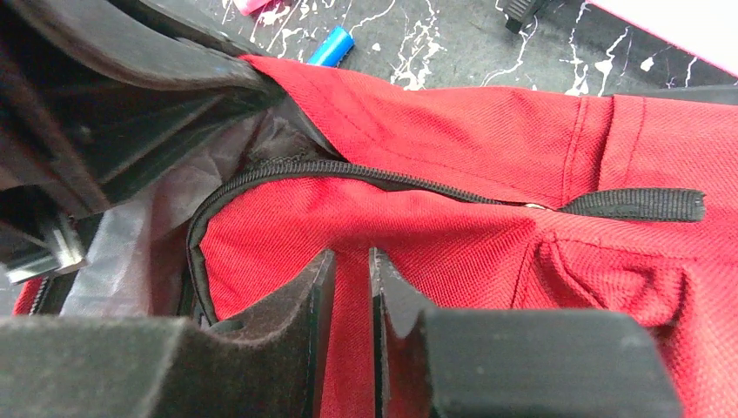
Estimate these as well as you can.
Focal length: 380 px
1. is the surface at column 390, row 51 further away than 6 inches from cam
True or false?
True.
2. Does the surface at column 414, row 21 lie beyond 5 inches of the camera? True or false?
True.
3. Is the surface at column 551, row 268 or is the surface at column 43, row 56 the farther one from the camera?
That would be the surface at column 551, row 268.
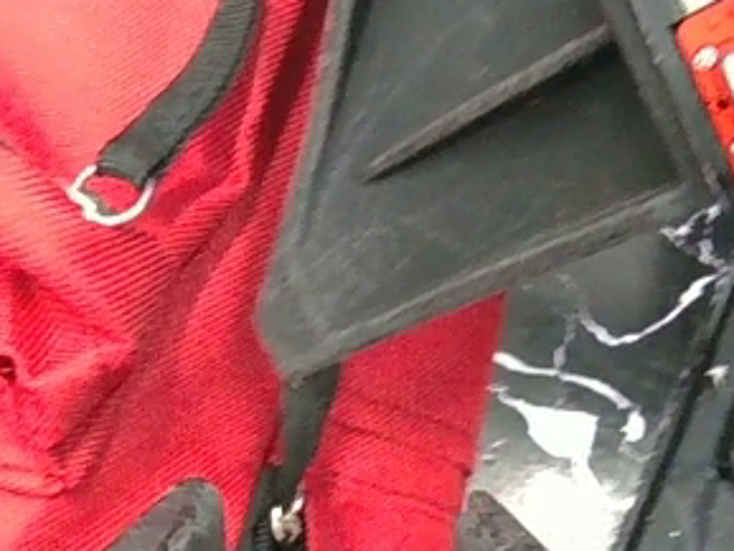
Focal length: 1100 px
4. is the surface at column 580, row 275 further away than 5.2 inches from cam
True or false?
True.
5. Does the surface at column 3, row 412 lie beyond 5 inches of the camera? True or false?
True.
